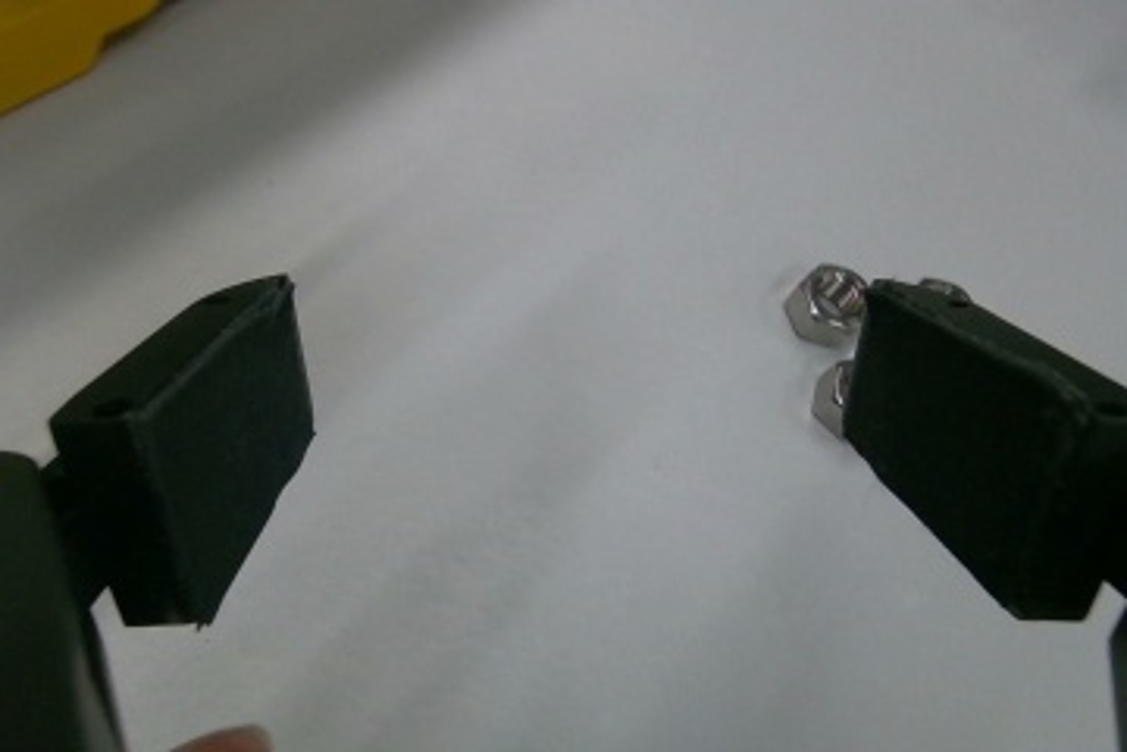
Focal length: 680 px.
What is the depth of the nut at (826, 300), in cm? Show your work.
True size ≈ 2.3 cm
Endpoints: (816, 343), (835, 267)
Apparent size = √((835 - 816)² + (343 - 267)²) = 78 px
Depth = focal length × true size / apparent size = 680 × 2.3 / 78 = 20.1 cm
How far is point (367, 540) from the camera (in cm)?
16.4
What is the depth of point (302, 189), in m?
0.205
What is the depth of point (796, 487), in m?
0.183
